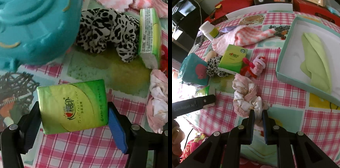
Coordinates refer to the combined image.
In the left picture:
Prompt: The green tissue pack near (72,106): how wide?
A: 90 millimetres
B: 131 millimetres
C: 61 millimetres
Response: C

Prompt: What's the distance from my viewpoint to the green tissue pack near (72,106)?
A: 47 millimetres
B: 101 millimetres
Response: B

Prompt: Give the depth of the leopard-print scrunchie near (106,30) relative to the camera.
A: 103 millimetres
B: 151 millimetres
Response: A

